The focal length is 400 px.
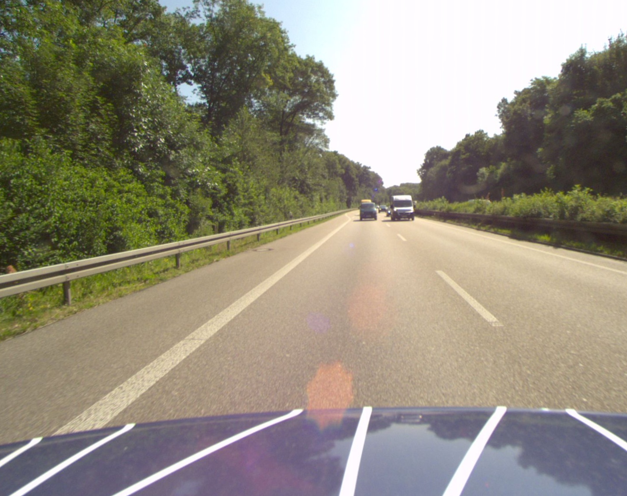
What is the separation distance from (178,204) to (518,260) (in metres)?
12.3

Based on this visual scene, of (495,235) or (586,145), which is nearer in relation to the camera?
(495,235)

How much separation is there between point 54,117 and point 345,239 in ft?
39.8

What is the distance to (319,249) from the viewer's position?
15.5 metres

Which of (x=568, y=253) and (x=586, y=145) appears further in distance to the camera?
(x=586, y=145)

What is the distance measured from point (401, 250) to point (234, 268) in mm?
5631

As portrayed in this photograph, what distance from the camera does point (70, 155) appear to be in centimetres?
1252

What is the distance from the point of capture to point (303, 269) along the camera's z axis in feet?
36.0

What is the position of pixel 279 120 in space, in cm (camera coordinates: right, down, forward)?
(-480, -1913, 5908)

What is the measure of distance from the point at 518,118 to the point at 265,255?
53139 millimetres

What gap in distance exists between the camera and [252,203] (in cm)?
2478

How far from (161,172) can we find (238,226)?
5963mm

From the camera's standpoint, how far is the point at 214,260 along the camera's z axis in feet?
44.5

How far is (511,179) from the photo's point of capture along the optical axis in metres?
60.0

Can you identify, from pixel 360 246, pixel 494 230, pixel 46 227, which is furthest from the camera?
pixel 494 230

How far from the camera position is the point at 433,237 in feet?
58.3

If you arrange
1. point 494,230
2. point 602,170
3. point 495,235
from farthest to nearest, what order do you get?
point 602,170 → point 494,230 → point 495,235

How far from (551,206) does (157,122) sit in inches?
627

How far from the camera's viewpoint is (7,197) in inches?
360

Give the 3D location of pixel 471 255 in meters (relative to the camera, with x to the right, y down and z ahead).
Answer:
(4.91, 0.22, 11.68)

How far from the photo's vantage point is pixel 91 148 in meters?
13.7

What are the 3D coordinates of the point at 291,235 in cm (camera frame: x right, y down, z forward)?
(-112, -81, 2383)

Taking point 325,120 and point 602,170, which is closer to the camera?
point 602,170
